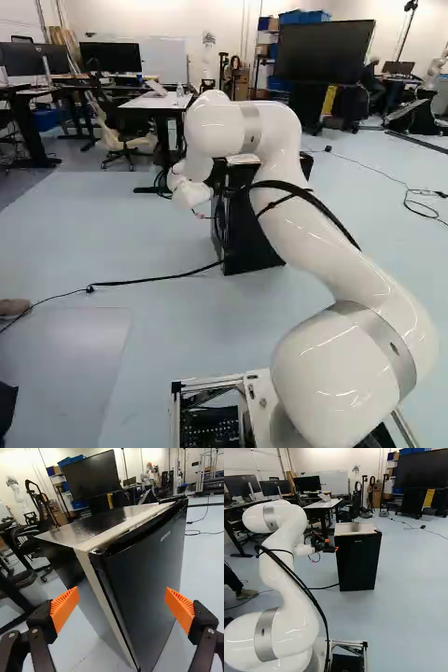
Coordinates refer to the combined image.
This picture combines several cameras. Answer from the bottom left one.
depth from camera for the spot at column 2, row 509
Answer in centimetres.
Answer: 339 centimetres
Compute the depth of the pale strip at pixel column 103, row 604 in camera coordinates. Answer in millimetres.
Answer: 287 millimetres
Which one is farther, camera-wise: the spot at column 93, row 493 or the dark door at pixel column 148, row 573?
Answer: the spot at column 93, row 493
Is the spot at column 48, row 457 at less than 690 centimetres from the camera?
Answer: yes
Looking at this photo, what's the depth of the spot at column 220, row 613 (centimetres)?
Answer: 71 centimetres
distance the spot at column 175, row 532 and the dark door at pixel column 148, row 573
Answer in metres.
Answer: 0.20 metres
